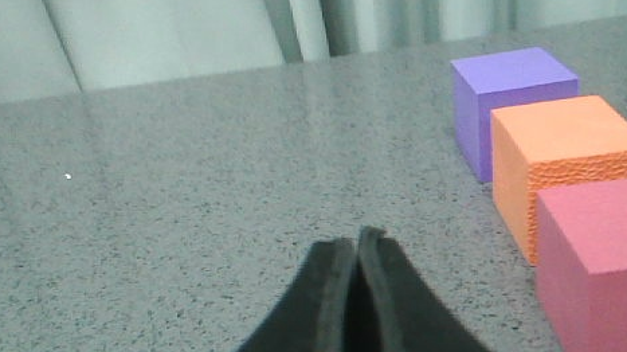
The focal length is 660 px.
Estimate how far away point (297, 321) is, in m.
0.087
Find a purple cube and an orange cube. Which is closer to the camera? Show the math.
Purple cube: at (526, 75), depth ≈ 39.6 cm
Orange cube: at (573, 140), depth ≈ 31.8 cm
Comparison: 31.8 < 39.6
Closer: orange cube
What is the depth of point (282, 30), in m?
0.647
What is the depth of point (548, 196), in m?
0.278
